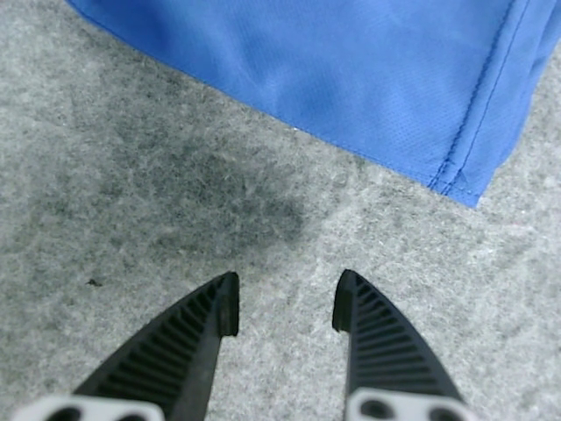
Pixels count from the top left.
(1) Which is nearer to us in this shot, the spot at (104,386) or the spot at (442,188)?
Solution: the spot at (104,386)
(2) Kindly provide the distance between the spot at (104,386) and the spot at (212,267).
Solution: about 0.078 metres
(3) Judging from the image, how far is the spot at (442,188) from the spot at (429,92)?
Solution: about 0.038 metres
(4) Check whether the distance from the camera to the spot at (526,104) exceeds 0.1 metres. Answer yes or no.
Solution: yes
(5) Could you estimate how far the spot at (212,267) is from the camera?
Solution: about 0.155 metres
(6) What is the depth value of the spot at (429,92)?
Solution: about 0.157 metres
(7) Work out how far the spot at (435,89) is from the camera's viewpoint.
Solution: about 0.157 metres
